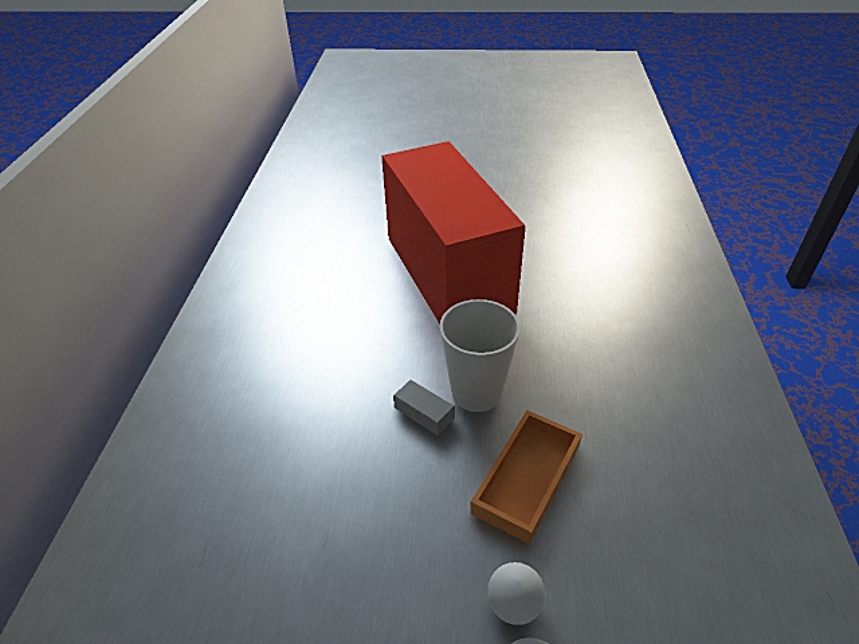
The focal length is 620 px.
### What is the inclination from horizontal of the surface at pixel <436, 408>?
around 0 degrees

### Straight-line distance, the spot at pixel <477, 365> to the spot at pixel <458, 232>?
around 17.3 cm

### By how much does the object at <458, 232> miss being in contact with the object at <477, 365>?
around 6.0 cm

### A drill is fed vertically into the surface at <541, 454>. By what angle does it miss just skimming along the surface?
around 90 degrees

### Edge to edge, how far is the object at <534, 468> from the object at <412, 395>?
around 7.2 cm

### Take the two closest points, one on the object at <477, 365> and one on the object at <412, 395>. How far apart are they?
around 1.5 cm

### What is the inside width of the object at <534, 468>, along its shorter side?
around 5.5 cm

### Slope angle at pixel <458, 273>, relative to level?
around 90 degrees

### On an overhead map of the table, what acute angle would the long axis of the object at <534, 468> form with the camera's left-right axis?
around 59 degrees

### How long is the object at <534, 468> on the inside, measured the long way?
around 12.1 cm

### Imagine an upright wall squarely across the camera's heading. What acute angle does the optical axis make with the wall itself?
around 47 degrees

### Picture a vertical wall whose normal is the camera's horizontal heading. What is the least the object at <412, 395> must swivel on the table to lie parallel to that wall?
around 39 degrees

